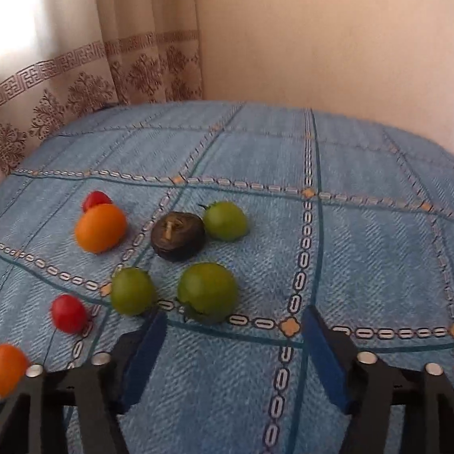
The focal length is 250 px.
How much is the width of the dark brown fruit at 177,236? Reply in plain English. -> To grasp the dark brown fruit at 177,236, the gripper must open about 3.8 cm.
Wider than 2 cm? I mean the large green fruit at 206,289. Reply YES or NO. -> YES
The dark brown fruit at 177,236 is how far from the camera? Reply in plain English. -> The dark brown fruit at 177,236 appears at a camera distance of 16.0 cm.
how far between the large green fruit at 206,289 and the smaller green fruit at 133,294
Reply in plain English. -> The large green fruit at 206,289 and the smaller green fruit at 133,294 are 4.5 cm apart.
